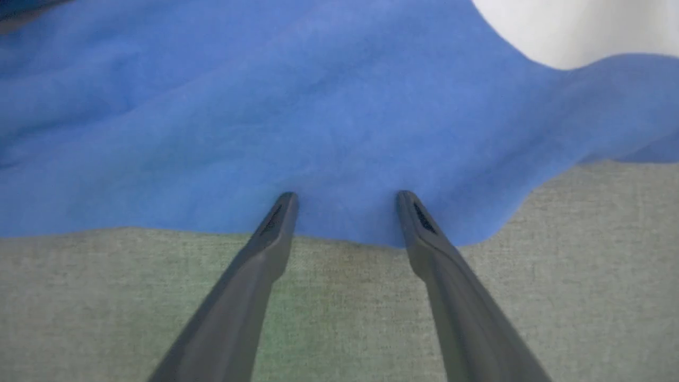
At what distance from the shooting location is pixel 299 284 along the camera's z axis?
4.53 inches

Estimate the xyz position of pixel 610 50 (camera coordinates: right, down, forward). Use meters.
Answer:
(0.135, -0.065, 0.121)

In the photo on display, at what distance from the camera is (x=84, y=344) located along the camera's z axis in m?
0.108

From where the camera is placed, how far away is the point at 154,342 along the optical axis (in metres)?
0.111

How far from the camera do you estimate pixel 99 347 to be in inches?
4.27

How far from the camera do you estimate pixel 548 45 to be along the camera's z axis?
120 mm

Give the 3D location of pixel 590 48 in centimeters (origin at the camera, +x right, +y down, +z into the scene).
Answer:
(12.4, -6.5, 12.1)

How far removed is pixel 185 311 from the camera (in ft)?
0.369

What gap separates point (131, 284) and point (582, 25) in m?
0.246

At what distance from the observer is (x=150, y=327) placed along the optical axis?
0.111 metres

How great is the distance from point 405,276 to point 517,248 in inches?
2.14

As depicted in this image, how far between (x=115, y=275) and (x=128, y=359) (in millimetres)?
37

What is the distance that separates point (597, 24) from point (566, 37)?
0.020 metres

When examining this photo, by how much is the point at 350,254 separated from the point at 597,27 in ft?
0.539

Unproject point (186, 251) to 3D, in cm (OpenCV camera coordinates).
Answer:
(-6.7, 3.1, 11.4)

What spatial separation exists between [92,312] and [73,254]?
2.8 cm

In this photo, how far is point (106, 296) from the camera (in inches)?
4.41

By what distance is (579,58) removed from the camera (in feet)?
0.395
